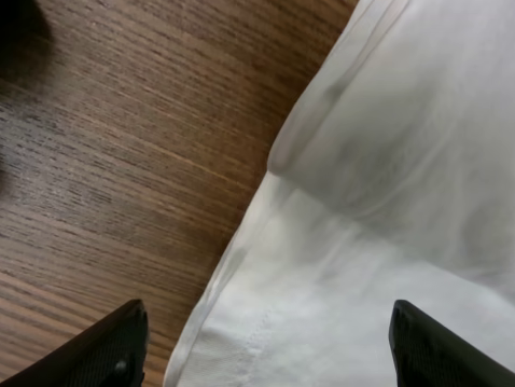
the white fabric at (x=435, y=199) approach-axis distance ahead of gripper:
3.1 centimeters.
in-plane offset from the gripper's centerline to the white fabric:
Right: 5.4 centimeters, up: 2.0 centimeters.
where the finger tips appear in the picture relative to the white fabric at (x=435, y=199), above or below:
Below.
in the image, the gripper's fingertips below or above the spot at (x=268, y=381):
Above.
